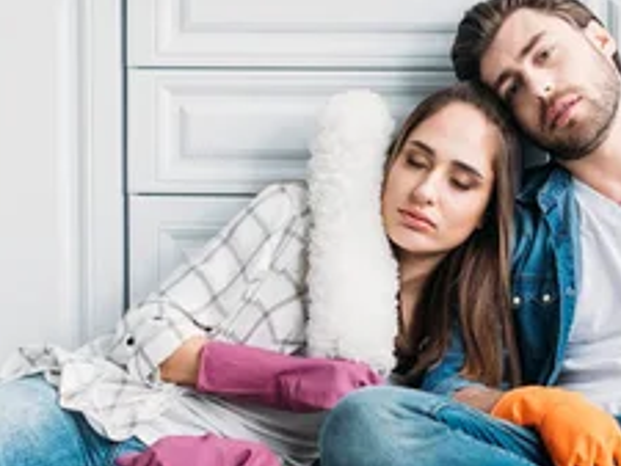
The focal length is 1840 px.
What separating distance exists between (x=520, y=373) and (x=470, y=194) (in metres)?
0.24

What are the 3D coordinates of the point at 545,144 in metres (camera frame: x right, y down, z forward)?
(0.30, -0.11, 2.37)

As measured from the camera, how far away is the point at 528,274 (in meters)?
2.37

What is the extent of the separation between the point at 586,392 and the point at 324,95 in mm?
618

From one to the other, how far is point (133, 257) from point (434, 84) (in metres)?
0.50

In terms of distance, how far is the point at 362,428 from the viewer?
204 centimetres

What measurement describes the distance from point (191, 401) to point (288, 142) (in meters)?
0.45

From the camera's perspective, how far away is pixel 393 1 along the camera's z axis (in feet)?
8.57

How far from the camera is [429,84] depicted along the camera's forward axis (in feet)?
8.57

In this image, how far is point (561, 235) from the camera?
237cm

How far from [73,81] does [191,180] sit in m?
0.23

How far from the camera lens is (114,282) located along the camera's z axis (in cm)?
267

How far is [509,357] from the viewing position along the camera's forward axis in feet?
7.78

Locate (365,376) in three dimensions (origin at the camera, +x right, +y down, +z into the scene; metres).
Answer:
(0.07, 0.18, 2.30)

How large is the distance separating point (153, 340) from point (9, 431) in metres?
0.21

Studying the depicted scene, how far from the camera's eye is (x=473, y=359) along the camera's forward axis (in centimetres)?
237

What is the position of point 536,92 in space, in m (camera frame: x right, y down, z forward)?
(0.29, -0.18, 2.34)

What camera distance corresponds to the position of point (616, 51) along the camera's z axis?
252cm
